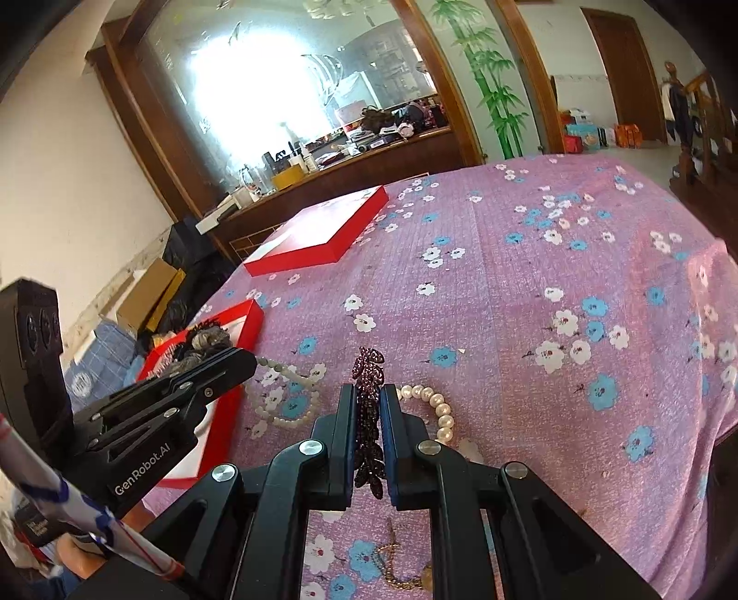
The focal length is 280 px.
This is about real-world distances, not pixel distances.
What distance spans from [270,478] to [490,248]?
0.311 metres

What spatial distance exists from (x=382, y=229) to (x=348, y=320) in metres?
0.217

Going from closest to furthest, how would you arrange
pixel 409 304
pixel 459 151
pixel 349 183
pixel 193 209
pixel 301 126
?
pixel 409 304 < pixel 459 151 < pixel 349 183 < pixel 301 126 < pixel 193 209

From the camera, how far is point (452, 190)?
0.465 m

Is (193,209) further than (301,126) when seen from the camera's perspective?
Yes

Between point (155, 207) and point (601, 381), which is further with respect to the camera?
point (155, 207)

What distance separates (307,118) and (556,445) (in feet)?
3.810

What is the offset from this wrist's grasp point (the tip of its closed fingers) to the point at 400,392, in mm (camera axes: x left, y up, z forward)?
(-26, -18, 77)

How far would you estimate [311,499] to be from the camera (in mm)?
65

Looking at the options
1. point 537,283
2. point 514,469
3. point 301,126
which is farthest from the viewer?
point 301,126

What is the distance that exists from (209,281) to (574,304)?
136.6 cm

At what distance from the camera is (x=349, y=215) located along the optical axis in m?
0.467

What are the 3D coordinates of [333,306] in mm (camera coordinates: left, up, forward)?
(36, 15, 336)

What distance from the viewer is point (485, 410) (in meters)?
0.167

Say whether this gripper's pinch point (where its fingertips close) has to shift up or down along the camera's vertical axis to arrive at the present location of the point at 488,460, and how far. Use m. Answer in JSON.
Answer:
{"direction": "down", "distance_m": 0.047}

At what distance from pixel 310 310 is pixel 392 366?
0.159 metres

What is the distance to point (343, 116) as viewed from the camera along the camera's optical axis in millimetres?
818

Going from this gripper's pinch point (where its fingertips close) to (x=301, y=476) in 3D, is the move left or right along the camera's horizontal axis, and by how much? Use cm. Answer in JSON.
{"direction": "left", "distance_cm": 1.8}

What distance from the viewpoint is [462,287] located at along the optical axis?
0.268 m

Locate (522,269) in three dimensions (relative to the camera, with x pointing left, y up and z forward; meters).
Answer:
(-0.156, 0.049, 0.246)

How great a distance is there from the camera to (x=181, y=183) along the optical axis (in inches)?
42.12

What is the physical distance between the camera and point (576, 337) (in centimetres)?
16.9

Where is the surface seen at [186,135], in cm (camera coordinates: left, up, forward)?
(92.2, 94.9, 102.2)

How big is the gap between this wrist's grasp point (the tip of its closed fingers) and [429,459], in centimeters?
6.0

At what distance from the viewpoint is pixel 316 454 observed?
0.074 metres

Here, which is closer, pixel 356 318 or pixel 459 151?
pixel 356 318

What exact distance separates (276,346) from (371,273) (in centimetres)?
14.7
